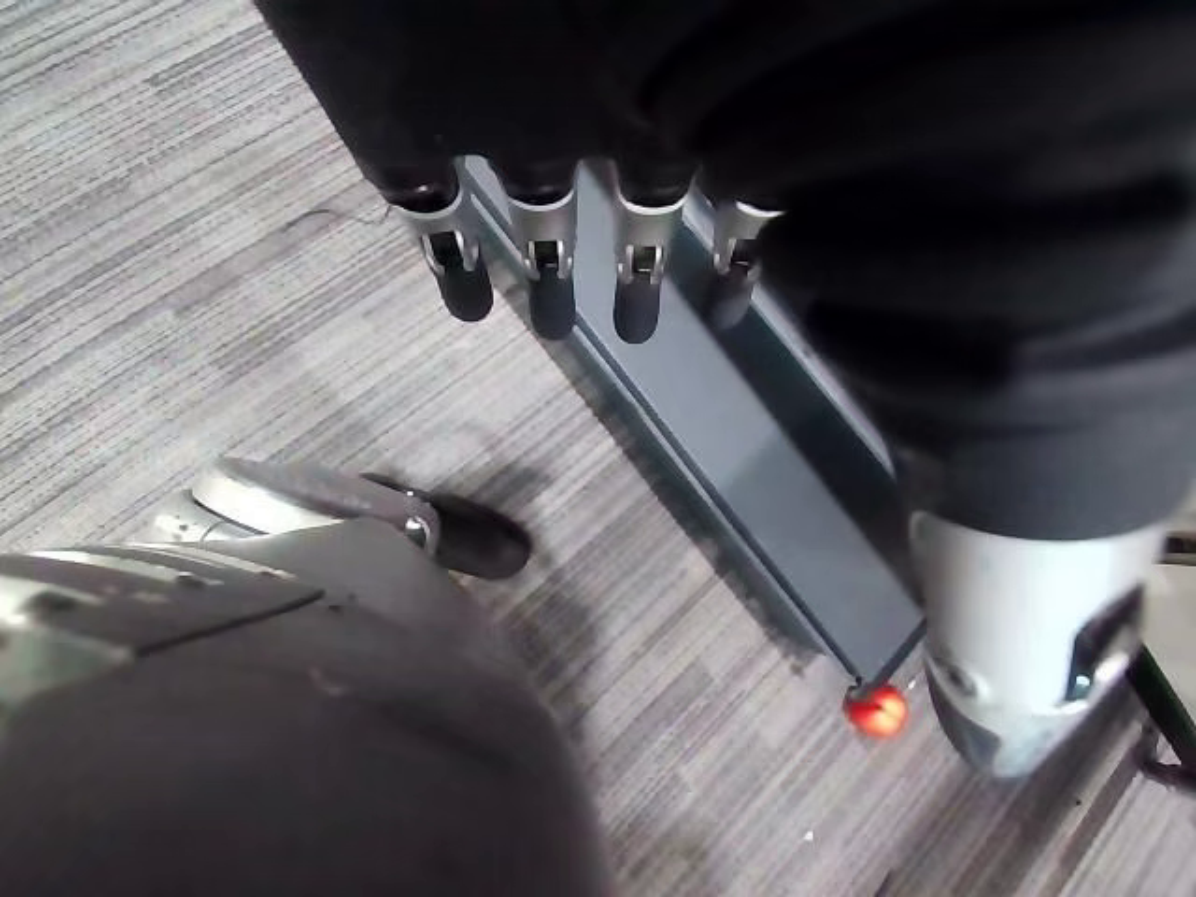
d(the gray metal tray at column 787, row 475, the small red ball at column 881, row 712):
30.1cm.
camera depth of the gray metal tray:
51.3cm.
